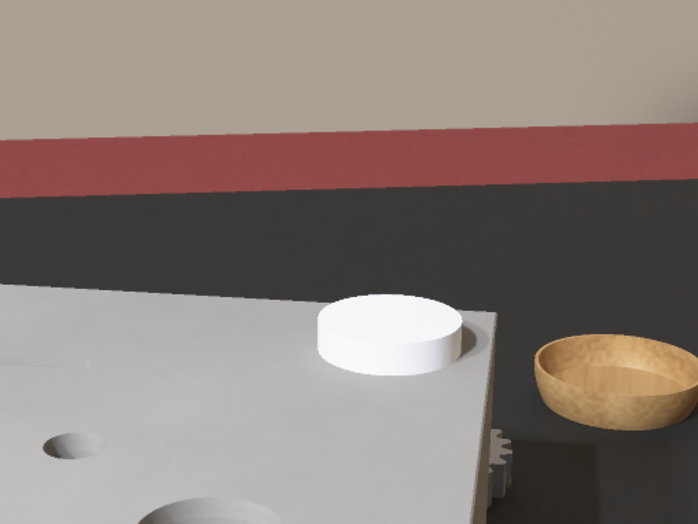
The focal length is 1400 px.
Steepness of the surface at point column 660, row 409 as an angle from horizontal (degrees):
80
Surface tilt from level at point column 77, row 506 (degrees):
0
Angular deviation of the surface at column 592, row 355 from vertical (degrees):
14
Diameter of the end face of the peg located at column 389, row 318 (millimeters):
37
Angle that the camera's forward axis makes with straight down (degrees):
72
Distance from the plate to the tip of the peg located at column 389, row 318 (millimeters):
8
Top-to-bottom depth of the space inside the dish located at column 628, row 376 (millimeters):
12
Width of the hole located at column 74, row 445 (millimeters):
14
